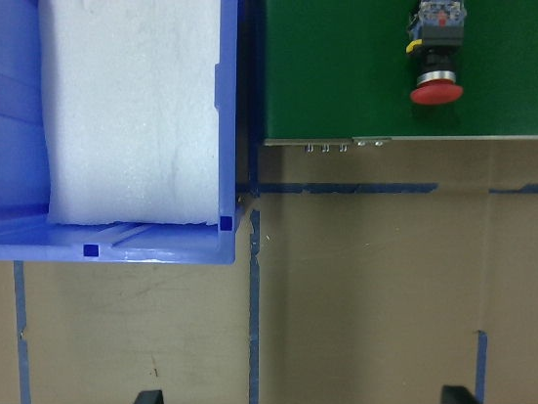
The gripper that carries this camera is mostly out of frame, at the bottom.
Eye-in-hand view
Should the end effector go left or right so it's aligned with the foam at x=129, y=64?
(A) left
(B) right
(A)
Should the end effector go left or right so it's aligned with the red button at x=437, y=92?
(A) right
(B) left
(A)
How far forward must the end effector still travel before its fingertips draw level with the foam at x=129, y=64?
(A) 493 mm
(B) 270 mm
(B)
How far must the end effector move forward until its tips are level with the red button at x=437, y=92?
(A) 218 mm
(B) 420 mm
(A)
